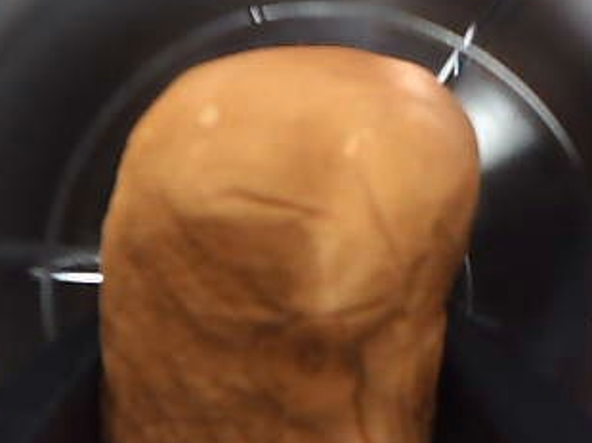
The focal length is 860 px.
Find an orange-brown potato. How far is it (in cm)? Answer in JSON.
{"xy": [285, 302], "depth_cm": 9.0}
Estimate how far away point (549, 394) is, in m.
0.093
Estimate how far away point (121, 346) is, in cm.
9.8
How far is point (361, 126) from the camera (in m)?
0.096
